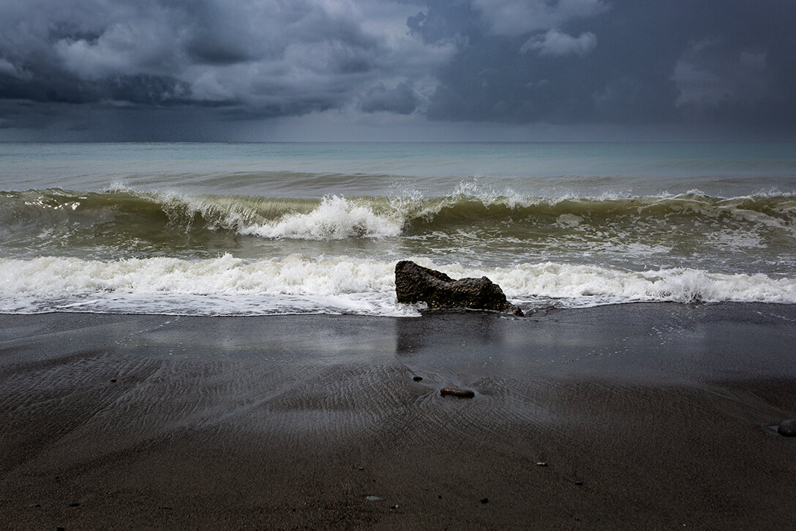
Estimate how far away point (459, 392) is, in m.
3.625
